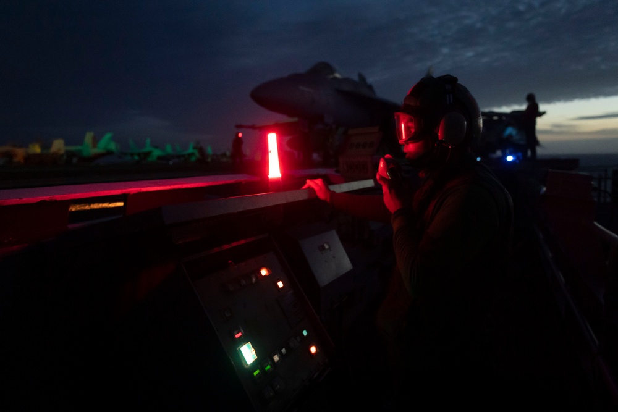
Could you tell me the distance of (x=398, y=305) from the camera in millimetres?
1777

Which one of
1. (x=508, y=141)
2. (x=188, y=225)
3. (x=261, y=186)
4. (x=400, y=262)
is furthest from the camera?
(x=508, y=141)

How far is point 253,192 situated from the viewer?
2693 millimetres

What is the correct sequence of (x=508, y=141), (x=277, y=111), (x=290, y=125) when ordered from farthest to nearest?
(x=290, y=125) → (x=508, y=141) → (x=277, y=111)

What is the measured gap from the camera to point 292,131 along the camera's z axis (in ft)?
74.7

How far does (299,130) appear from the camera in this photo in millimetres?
15883

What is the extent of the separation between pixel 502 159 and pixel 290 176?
10.6m

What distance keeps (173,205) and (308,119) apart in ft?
47.6

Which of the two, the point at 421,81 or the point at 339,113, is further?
the point at 339,113

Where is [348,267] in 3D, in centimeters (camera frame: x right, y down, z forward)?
(36, 55, 277)

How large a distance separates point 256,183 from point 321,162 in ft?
44.6

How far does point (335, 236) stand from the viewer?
9.18 ft

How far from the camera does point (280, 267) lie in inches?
87.0

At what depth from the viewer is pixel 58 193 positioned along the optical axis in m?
1.69

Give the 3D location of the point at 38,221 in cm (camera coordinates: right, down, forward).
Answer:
(-147, 8, 167)

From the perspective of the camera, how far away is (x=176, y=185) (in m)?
2.29

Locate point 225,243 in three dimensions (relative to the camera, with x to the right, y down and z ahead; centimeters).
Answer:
(-55, 24, 203)

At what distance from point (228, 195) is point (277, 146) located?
2.22ft

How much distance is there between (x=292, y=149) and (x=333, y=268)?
1505 cm

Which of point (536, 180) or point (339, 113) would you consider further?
point (339, 113)

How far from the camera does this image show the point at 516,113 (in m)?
21.8

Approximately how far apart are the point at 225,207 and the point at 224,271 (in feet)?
1.60

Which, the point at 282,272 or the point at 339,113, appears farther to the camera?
the point at 339,113
